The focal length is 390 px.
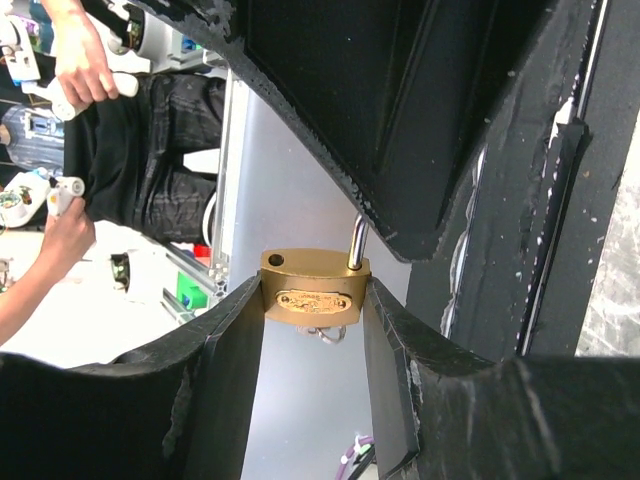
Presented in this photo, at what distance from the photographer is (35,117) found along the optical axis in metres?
0.80

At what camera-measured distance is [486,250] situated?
1.117 feet

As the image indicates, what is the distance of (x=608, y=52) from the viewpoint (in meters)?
0.28

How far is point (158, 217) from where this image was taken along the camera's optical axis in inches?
33.60

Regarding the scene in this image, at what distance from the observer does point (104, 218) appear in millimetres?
898

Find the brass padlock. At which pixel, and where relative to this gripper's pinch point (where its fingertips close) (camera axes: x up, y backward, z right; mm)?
(315, 290), offset (1, 19, 1)

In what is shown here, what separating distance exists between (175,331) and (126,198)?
88.1 cm

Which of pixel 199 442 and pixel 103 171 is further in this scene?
pixel 103 171

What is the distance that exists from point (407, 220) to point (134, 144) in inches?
34.53

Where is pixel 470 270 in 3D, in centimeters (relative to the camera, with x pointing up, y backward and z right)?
(-2.9, -35.2, 12.8)

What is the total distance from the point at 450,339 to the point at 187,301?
0.61 m

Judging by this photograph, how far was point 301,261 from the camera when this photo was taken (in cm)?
13.2

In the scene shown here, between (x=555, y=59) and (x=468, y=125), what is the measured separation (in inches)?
10.78

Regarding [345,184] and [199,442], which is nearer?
[199,442]

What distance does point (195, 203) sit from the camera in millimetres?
833

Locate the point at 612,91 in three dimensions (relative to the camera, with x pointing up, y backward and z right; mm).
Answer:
(104, -277, 203)

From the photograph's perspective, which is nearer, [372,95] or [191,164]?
[372,95]

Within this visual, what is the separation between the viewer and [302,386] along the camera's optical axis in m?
0.54
